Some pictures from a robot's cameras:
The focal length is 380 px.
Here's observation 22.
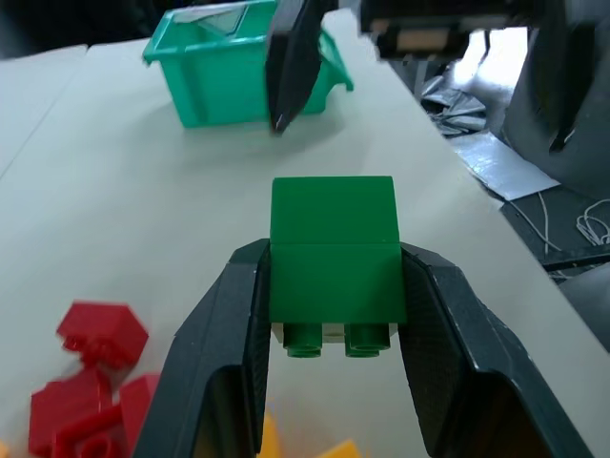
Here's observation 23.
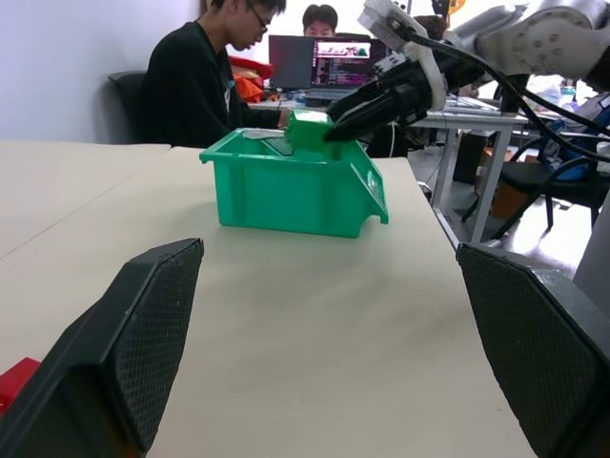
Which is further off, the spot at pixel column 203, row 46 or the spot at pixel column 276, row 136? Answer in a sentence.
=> The spot at pixel column 203, row 46 is further away.
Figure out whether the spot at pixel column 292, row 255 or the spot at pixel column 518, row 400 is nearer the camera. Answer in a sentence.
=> The closer one is the spot at pixel column 518, row 400.
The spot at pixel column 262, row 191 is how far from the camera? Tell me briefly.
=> Roughly 36.5 cm from the viewpoint.
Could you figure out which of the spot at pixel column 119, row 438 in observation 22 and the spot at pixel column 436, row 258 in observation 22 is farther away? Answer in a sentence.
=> That would be the spot at pixel column 119, row 438 in observation 22.
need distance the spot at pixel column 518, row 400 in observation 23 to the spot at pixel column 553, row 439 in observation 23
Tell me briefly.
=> 0.9 cm or so.
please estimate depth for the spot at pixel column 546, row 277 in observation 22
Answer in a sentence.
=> It's 21.2 cm away.
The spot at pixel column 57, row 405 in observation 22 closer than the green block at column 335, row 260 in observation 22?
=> No
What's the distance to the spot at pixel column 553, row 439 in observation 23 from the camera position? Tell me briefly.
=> 6.5 cm, roughly.
